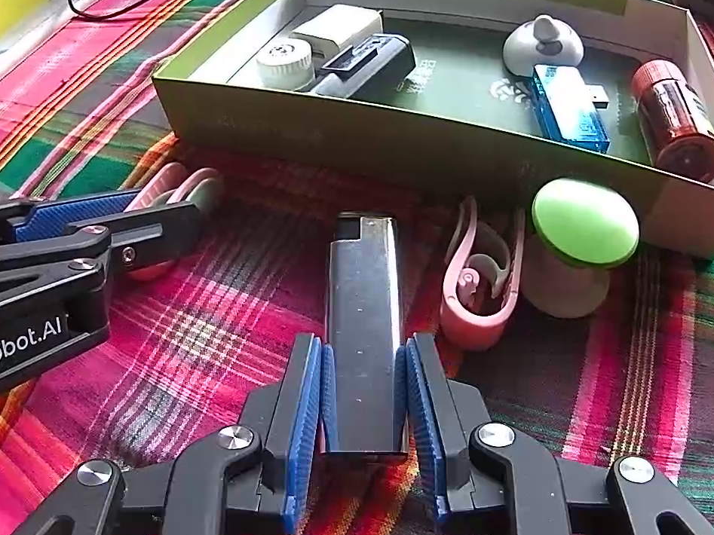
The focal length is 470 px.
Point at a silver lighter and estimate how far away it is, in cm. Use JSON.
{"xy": [363, 315], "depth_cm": 12.6}
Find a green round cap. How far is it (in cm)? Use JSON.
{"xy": [584, 224], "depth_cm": 11.9}
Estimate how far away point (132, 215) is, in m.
0.13
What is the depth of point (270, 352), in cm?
13.7
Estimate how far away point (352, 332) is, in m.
0.12
